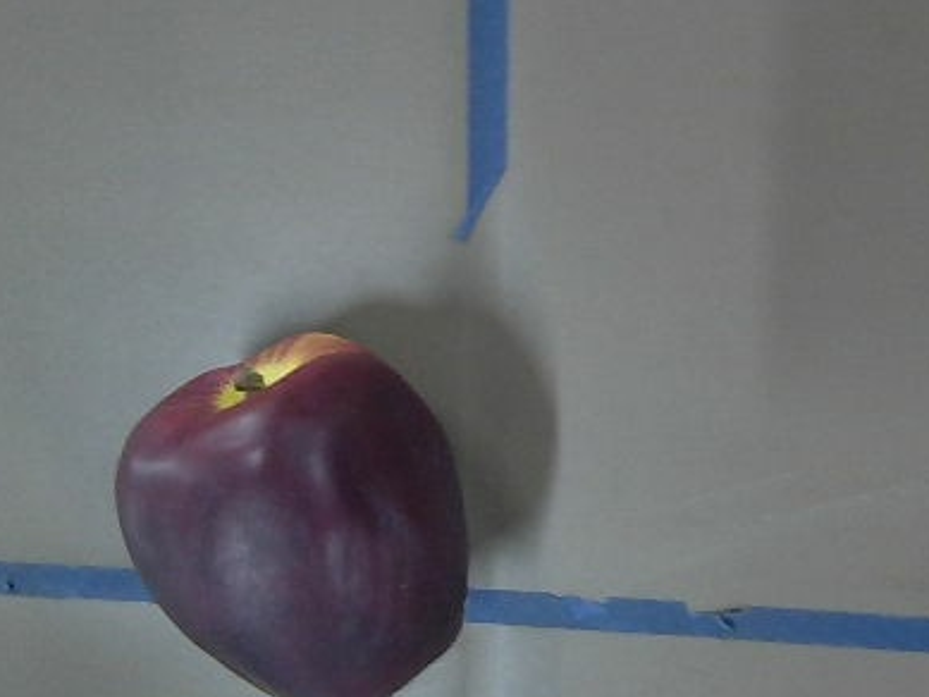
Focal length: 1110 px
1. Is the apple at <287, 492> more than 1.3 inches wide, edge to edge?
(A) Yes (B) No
(A) Yes
